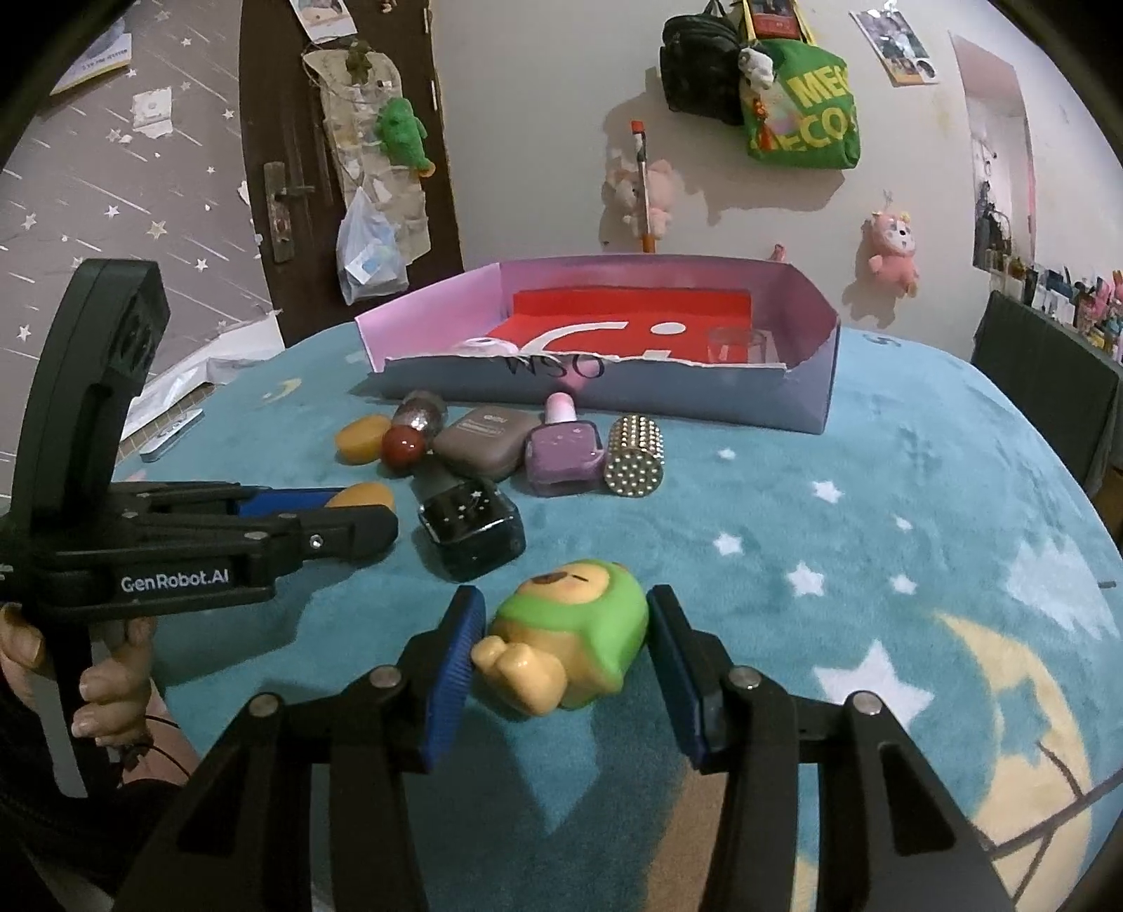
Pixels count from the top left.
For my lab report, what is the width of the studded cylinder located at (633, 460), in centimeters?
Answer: 2.4 cm
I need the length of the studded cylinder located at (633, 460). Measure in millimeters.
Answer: 38 mm
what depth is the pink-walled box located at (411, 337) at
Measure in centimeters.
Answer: 33.5 cm
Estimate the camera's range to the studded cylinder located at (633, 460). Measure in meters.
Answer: 0.178 m
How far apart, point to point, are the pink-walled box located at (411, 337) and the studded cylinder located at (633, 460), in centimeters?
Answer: 25.1 cm
